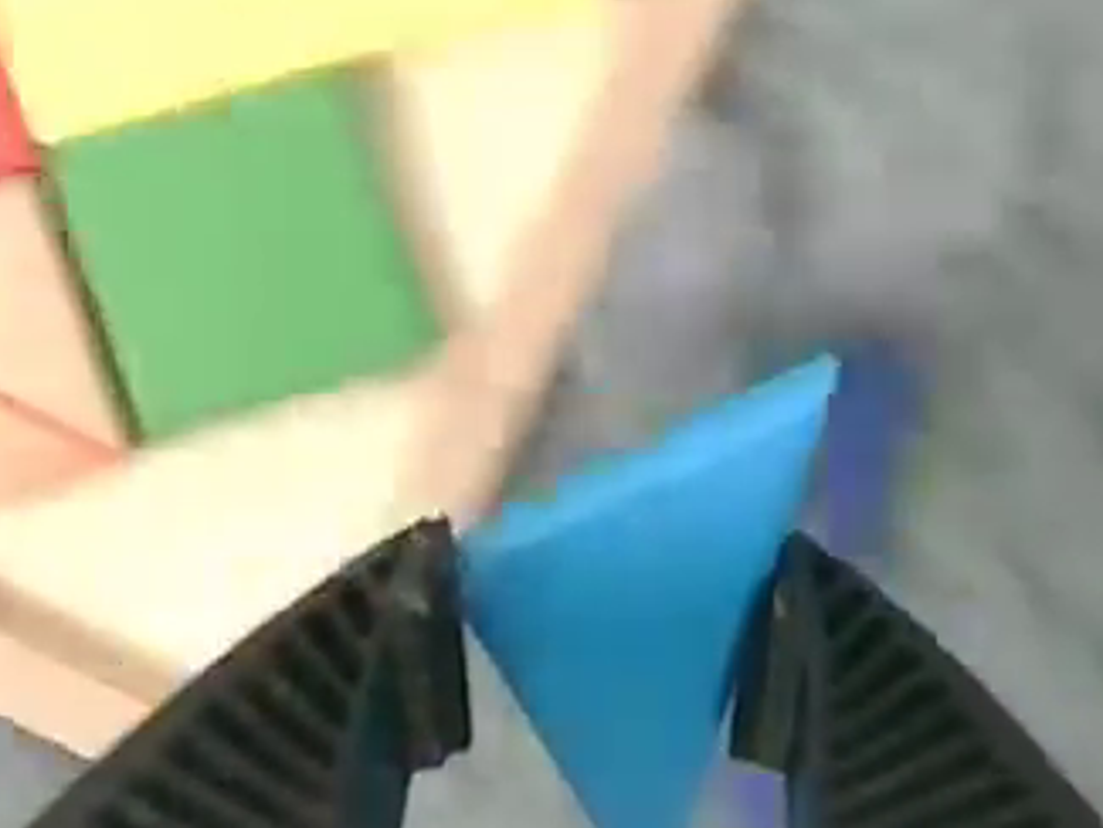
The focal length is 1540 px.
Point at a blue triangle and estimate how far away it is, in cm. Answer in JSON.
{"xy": [663, 595], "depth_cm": 12.1}
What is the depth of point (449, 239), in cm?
18.7
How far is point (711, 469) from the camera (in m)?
0.12
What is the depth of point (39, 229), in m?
0.17
